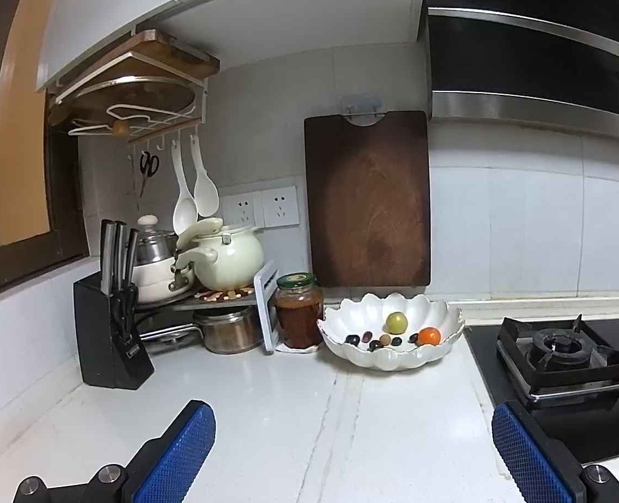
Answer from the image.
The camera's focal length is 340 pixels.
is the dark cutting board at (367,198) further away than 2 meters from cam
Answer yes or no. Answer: No.
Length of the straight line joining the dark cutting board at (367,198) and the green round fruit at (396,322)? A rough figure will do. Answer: 0.27 meters.
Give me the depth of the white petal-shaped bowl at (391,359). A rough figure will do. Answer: 0.50 meters.
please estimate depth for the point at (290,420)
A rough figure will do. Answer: 0.45 meters.
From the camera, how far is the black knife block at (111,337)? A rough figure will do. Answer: 0.55 meters.
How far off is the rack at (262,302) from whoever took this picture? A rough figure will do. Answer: 0.64 meters.
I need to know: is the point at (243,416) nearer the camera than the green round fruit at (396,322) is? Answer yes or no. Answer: Yes.
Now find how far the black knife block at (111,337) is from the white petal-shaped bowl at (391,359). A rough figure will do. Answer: 0.52 meters.
